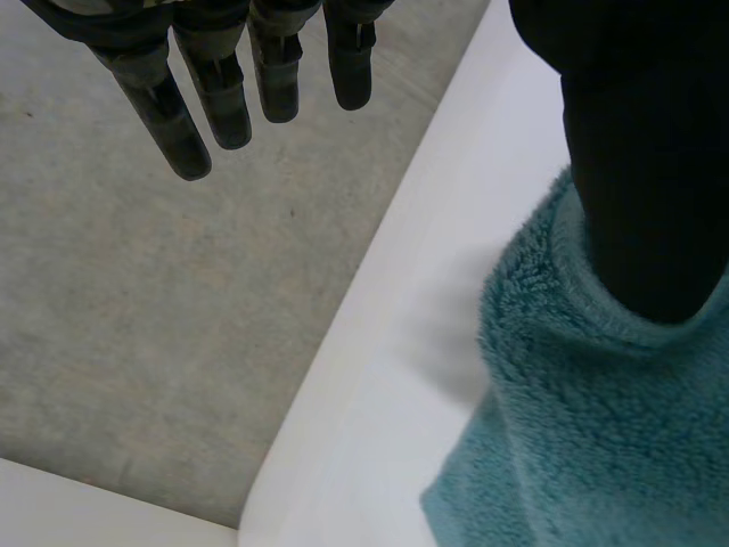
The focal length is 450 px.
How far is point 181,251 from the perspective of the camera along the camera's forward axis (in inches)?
19.23

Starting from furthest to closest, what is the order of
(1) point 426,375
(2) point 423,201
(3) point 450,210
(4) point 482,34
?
(4) point 482,34
(2) point 423,201
(3) point 450,210
(1) point 426,375

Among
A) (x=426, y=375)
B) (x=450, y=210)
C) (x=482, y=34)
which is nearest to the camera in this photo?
(x=426, y=375)

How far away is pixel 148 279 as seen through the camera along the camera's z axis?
1.579ft

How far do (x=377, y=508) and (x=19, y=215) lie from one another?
1.459 ft

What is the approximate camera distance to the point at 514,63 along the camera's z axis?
405mm

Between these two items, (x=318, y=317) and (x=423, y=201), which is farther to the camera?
(x=318, y=317)

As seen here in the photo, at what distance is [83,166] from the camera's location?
457 millimetres

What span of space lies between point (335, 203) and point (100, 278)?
0.267m

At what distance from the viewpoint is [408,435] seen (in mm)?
273

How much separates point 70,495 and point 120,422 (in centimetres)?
7.8

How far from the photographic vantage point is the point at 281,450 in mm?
481

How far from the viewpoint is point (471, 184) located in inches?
14.53

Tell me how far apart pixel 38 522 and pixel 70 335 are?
17.3 cm

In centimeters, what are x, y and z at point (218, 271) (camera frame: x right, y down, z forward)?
(-16.5, -0.6, 50.0)

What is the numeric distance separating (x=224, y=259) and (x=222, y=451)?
0.732ft

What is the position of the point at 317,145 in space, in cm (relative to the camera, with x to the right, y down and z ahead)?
(-5.6, -15.4, 52.1)

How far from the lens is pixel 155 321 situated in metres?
0.486

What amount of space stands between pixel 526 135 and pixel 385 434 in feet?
0.772

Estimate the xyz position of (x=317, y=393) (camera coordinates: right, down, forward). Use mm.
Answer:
(-50, 120, 462)

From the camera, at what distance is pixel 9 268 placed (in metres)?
0.445

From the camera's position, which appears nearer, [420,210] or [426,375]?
[426,375]
